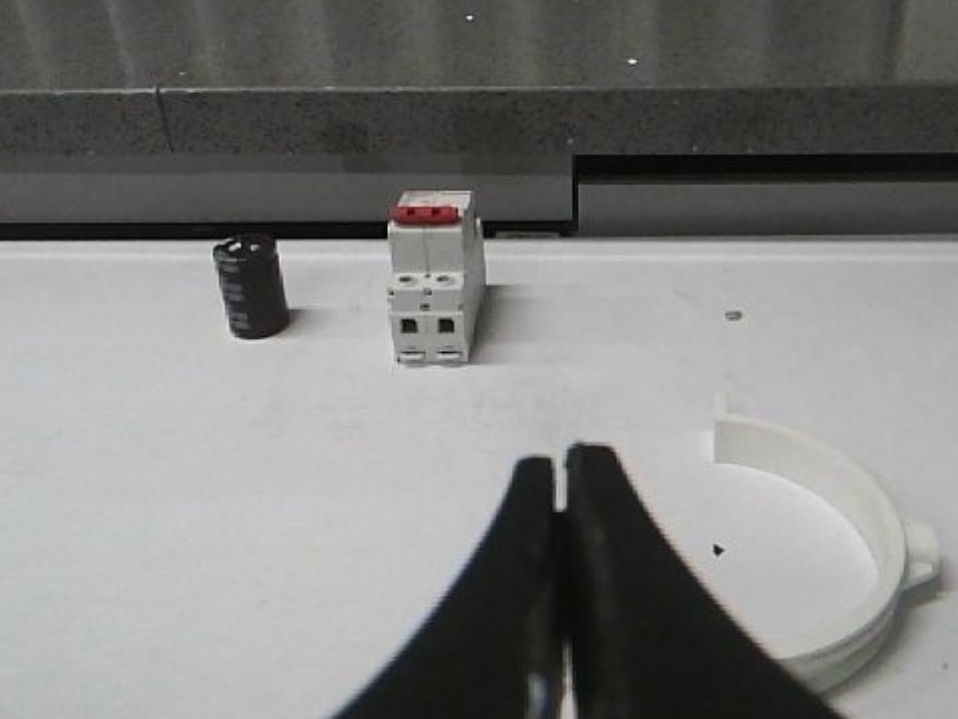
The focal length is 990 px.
The small dark cylinder at pixel <248, 266> is positioned to the gripper's left.
The fingertips would come level with the small dark cylinder at pixel <248, 266> after a forward move of 352 mm.
